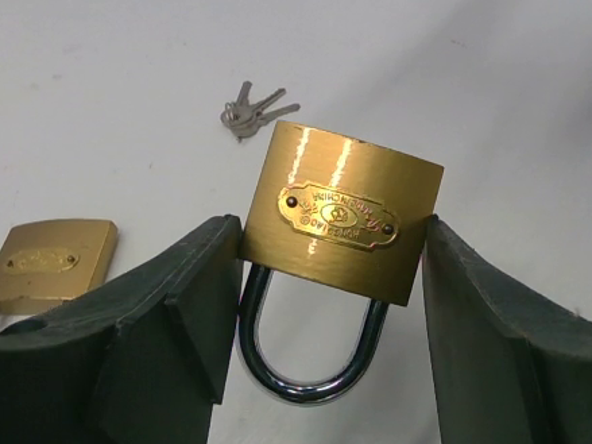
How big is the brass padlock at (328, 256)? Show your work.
Physical span ≈ 7.1 cm
Edge pixels: (289, 400), (360, 140)
Span in pixels = √((360 − 289)² + (400 − 140)²) = 270 px
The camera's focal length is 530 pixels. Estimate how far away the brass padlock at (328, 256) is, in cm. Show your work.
Depth = focal length × physical span ÷ span in pixels = 530 × 7.1 ÷ 270 = 13.9 cm
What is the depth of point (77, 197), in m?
0.299
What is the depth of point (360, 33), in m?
0.365
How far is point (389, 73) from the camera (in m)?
0.334
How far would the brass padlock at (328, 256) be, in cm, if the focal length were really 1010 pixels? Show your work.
Depth = focal length × physical span ÷ span in pixels = 1010 × 7.1 ÷ 270 = 26.6 cm
